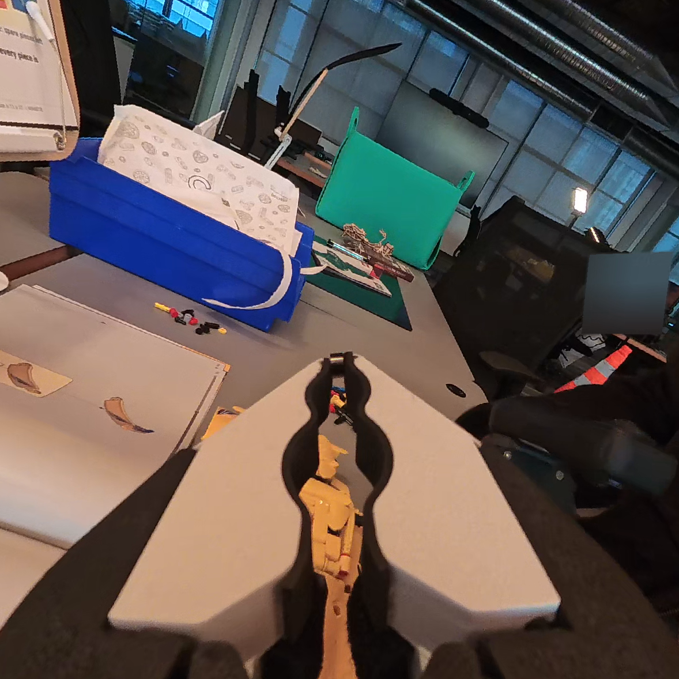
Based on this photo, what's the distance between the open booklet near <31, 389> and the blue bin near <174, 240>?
10.7 inches
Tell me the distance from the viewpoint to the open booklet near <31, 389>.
12.1 inches
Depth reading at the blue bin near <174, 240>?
21.2 inches
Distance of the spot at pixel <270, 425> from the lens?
3.9 inches
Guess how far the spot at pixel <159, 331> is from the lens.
18.6 inches
